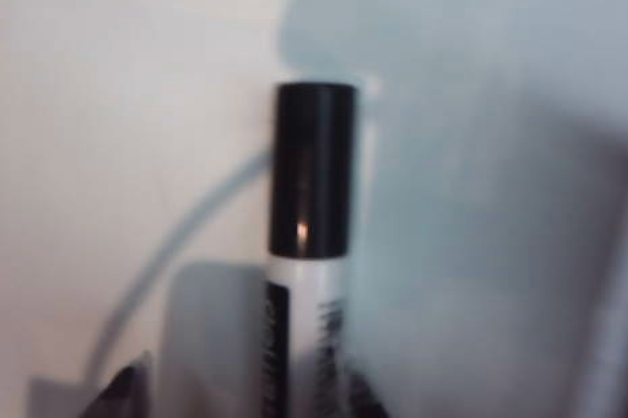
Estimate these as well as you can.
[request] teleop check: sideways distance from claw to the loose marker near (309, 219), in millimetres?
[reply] 10 mm to the right to line up with the loose marker near (309, 219).
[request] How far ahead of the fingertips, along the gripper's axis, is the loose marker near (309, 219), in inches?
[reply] Close to 0.9 in.
